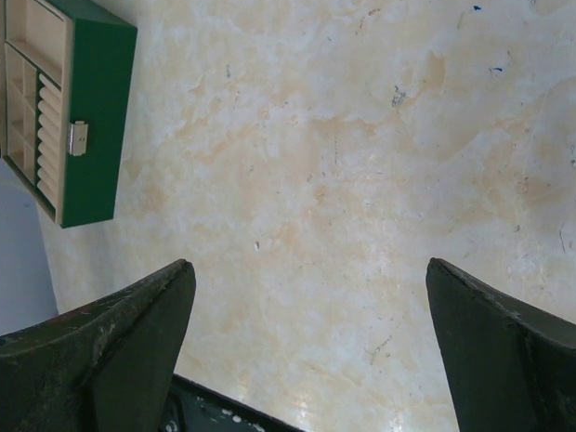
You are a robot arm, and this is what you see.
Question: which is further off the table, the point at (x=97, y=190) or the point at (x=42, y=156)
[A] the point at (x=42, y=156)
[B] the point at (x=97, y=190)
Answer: A

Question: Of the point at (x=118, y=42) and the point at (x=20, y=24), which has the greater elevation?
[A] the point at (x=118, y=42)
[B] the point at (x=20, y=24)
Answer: B

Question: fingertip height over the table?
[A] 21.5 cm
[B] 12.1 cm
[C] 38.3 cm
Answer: B

